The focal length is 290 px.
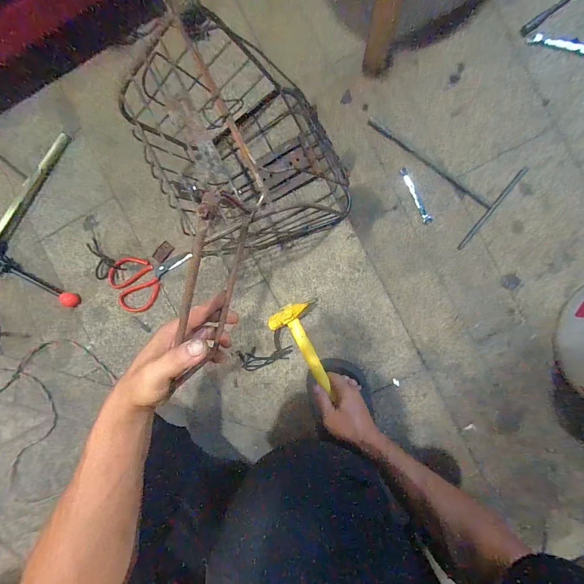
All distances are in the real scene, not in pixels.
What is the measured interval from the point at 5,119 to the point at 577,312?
3.734 feet

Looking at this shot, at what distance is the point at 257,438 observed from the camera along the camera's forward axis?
58.6 centimetres

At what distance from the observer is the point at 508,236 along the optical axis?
1.735 ft

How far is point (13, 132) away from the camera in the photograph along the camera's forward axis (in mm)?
603

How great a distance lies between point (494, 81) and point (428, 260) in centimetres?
32.9

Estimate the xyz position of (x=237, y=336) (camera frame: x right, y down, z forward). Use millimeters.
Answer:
(-109, 90, 588)

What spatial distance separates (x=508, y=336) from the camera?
0.536 m

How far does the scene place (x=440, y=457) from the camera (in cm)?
55.3

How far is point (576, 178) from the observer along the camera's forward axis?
512 mm

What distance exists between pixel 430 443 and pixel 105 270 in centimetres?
72.4

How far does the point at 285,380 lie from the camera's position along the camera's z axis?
585mm

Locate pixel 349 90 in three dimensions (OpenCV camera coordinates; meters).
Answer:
(0.108, -0.377, 0.547)

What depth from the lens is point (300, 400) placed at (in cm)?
58.0

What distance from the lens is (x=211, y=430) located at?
0.592 metres

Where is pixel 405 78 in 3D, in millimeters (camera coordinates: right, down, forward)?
(206, -389, 531)

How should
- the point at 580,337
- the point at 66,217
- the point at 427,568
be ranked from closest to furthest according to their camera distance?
the point at 427,568 < the point at 580,337 < the point at 66,217

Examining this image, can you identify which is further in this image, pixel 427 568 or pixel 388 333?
pixel 388 333

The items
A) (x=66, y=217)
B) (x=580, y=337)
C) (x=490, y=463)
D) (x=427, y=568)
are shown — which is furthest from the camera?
(x=66, y=217)

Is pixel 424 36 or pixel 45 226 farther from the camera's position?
pixel 45 226

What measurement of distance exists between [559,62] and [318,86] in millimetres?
416

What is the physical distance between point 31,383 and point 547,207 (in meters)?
1.075

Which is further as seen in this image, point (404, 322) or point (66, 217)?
point (66, 217)

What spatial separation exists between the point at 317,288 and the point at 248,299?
0.138m
